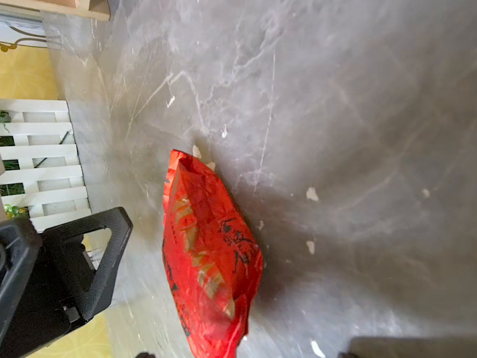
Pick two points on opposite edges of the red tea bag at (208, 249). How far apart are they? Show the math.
Actual size ≈ 8.7 cm
Opposite edges: (180, 151), (237, 345)
Size in the image = sqrt((237 - 180)^2 + (345 - 151)^2) = 202 px
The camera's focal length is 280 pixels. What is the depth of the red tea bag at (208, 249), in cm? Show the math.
Depth = focal length * actual size / size in the image = 280 * 8.7 / 202 = 12.1 cm
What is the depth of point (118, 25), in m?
0.227
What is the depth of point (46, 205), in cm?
45.8
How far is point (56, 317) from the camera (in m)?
0.186
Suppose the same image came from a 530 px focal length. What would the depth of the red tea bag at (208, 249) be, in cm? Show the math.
Depth = focal length * actual size / size in the image = 530 * 8.7 / 202 = 22.8 cm
